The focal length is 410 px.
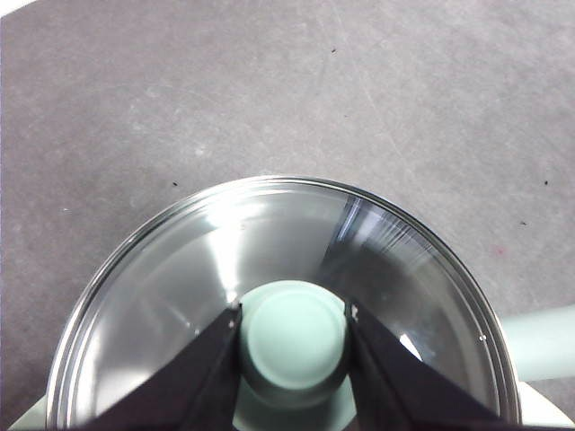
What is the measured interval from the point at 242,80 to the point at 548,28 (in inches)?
14.24

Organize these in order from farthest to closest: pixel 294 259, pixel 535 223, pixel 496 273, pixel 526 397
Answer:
pixel 535 223 → pixel 496 273 → pixel 526 397 → pixel 294 259

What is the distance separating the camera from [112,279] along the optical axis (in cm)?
15.5

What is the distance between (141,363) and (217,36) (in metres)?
0.375

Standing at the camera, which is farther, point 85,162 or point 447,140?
point 447,140

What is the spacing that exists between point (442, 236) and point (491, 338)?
0.626 feet

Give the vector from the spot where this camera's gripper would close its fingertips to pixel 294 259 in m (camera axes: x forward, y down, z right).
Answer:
(0.058, -0.010, -0.001)

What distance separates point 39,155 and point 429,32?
16.28 inches

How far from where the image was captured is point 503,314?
30.6cm

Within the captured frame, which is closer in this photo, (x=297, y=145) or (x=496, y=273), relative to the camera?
(x=496, y=273)

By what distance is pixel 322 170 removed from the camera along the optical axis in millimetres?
361

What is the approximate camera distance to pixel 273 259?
0.179 m

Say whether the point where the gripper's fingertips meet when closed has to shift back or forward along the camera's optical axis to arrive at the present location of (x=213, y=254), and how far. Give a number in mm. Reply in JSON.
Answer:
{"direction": "forward", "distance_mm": 49}

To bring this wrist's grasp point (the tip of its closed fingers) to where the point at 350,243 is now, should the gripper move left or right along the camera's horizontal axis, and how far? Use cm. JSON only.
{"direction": "right", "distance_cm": 2.4}

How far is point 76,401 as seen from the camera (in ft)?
0.461

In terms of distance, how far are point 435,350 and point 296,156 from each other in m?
0.237

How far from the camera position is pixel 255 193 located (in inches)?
6.93

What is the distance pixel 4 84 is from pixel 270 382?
42.8 centimetres

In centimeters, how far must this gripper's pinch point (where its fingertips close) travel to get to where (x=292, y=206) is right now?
6.6

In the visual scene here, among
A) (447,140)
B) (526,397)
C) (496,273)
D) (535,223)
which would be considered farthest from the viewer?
(447,140)

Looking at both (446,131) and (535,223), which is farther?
(446,131)

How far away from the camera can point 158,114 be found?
379 mm

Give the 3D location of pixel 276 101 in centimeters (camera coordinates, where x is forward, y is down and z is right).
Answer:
(39.7, -11.1, -1.8)

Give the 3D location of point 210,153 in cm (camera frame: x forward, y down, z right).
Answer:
(36.2, -5.5, -7.4)

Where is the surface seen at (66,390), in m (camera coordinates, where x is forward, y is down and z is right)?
(0.140, 0.059, -0.078)

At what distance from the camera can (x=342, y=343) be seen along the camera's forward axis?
10.4 centimetres

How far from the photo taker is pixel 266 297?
10.9cm
